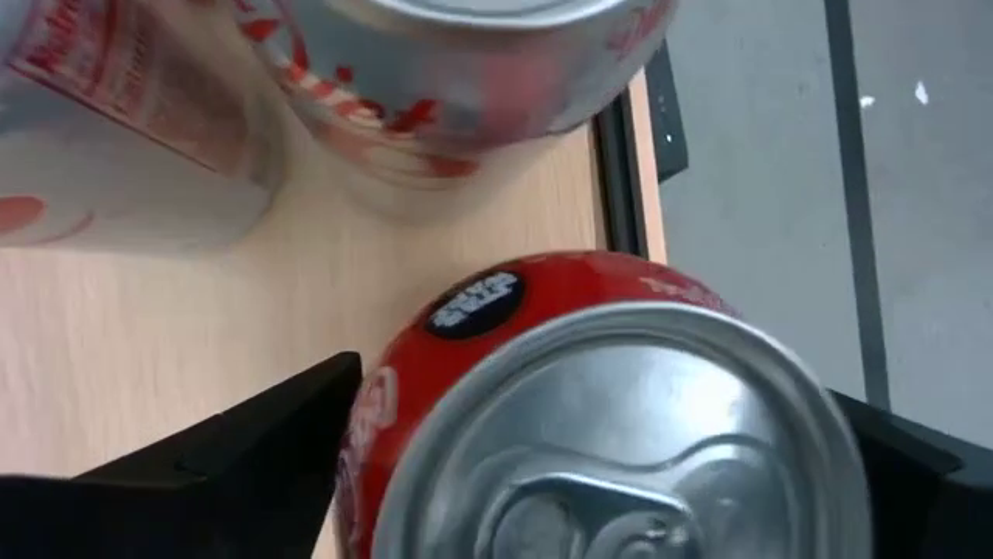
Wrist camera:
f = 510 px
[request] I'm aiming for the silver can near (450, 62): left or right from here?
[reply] I'm going with left.
